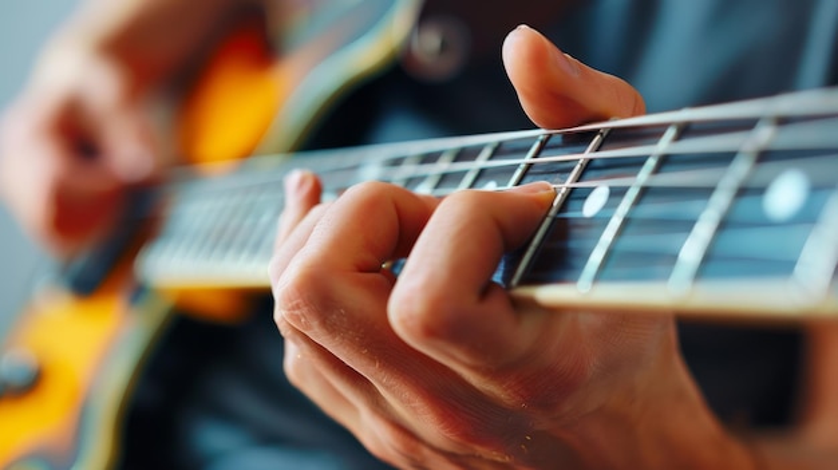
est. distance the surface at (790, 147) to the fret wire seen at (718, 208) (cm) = 2.1
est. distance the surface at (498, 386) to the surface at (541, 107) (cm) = 7.7
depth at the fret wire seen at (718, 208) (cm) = 30.0
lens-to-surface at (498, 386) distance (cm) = 33.8
